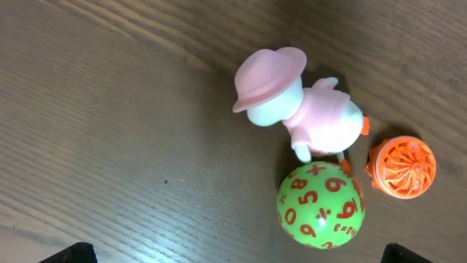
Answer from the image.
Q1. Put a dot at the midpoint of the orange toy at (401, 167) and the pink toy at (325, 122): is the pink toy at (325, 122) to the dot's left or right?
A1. left

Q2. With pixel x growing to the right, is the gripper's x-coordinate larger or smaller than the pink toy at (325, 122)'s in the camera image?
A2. smaller

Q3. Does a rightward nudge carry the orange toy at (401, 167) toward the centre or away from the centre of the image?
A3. away from the centre

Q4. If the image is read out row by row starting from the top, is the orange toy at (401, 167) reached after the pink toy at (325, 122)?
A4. yes

